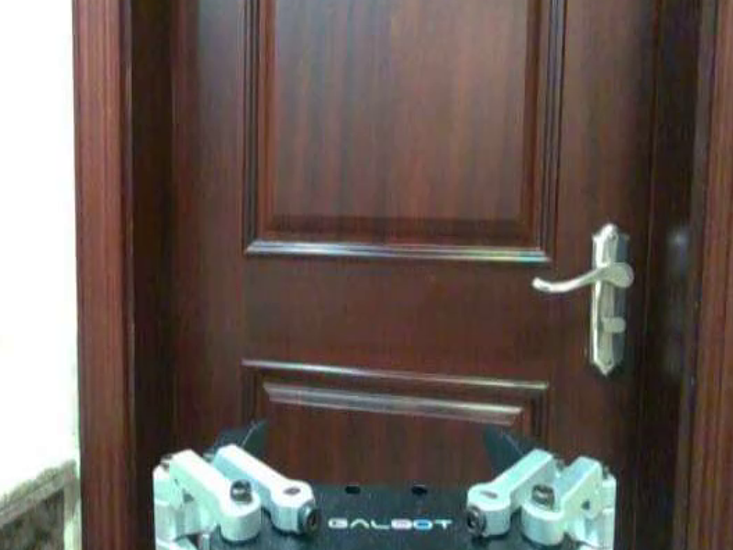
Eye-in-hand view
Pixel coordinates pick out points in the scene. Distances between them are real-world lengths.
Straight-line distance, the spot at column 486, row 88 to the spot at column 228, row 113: 35.4 cm.
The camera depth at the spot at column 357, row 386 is 63.3 cm.
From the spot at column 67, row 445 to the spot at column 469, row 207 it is 58.6 cm.
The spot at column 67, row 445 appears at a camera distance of 59.3 cm.
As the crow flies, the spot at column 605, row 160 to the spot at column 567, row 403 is 23.5 cm.
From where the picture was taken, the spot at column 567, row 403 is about 59.2 cm away.
